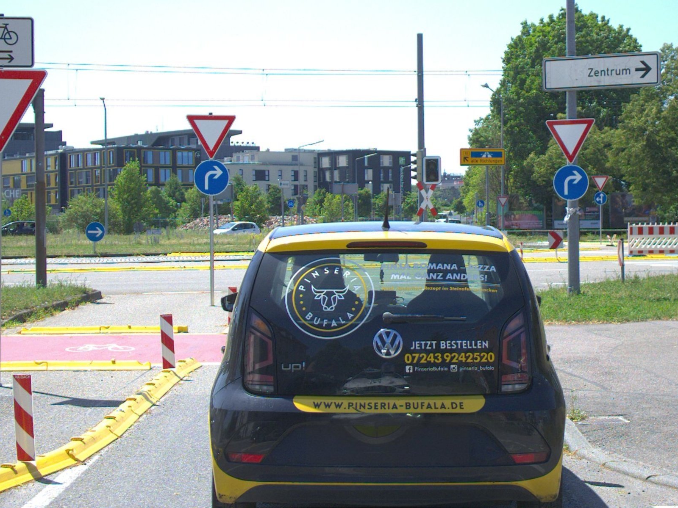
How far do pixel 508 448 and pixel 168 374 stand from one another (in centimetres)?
817

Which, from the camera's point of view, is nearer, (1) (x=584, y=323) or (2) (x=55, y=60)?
(2) (x=55, y=60)

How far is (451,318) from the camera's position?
6.70m

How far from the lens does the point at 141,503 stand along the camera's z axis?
25.6 ft

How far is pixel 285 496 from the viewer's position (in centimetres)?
611

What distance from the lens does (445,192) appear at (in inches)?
2025

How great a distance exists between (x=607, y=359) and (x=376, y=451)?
8.77 metres

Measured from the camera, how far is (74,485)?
8362mm

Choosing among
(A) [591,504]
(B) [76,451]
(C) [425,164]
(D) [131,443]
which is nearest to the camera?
(A) [591,504]

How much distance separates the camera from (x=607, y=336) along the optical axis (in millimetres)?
17999

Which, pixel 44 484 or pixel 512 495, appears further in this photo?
pixel 44 484

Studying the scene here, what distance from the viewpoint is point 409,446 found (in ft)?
20.1

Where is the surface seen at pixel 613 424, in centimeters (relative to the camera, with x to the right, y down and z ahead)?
(191, 118, 1006)

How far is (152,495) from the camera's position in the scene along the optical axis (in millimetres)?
8075

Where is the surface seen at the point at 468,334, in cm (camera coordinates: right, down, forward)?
(55, 34, 614)

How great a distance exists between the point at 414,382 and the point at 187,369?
7518 mm

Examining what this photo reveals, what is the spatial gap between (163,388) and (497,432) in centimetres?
652

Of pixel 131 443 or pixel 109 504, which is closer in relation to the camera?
pixel 109 504

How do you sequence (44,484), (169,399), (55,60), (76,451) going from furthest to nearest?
1. (55,60)
2. (169,399)
3. (76,451)
4. (44,484)

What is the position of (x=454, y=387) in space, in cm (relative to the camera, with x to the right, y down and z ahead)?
(49, 56, 610)

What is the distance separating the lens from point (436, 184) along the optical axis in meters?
60.5

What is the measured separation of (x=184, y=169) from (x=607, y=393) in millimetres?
13947

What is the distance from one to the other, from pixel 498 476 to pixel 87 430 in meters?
5.01
